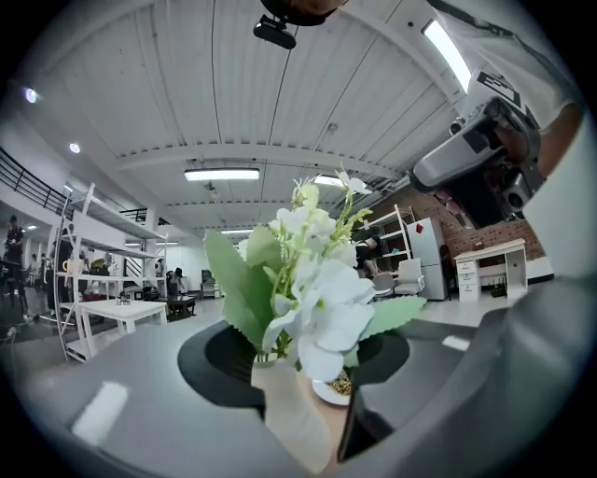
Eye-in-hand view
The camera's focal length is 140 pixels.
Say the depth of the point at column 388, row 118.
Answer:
151.1 cm
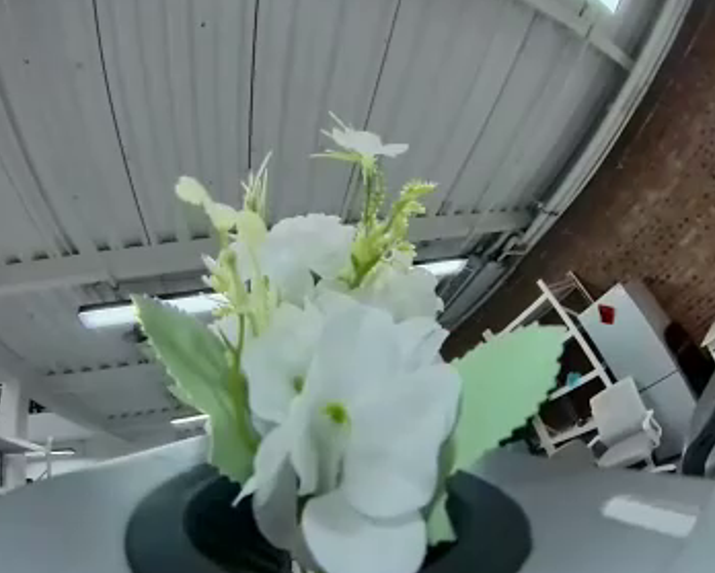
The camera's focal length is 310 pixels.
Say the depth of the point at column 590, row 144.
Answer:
243.5 cm
